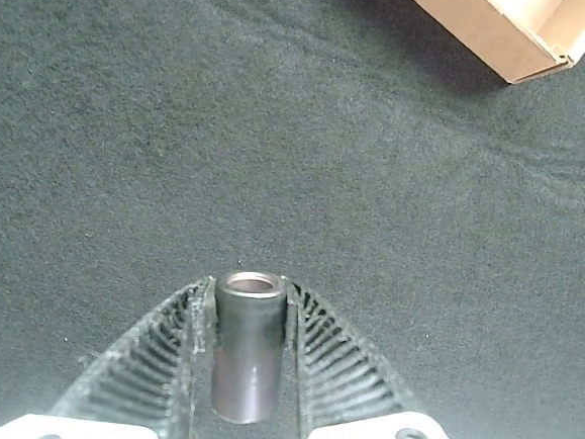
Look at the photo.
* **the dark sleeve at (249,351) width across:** 0.7 in
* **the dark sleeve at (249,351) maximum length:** 1.7 in
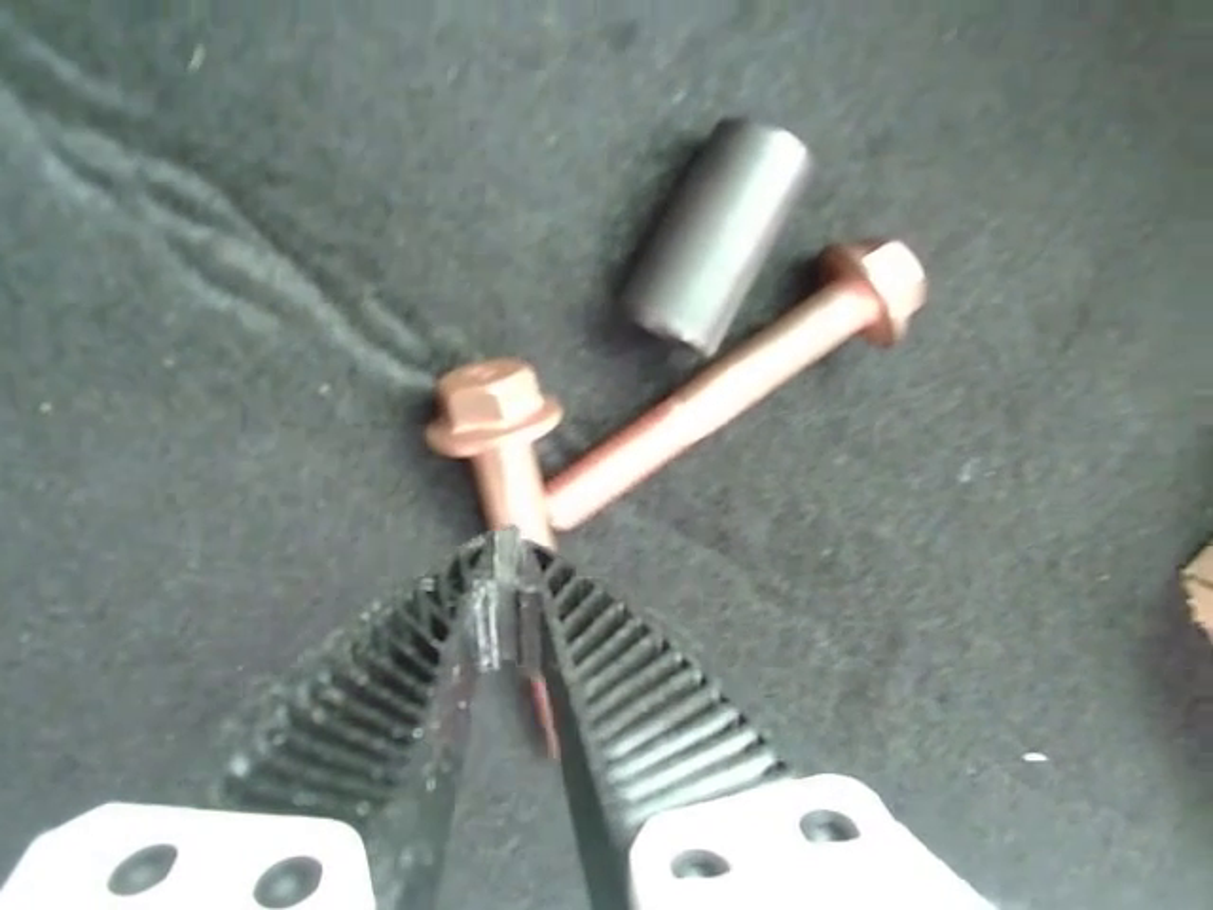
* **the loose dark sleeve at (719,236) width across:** 0.7 in
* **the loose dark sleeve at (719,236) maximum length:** 1.4 in
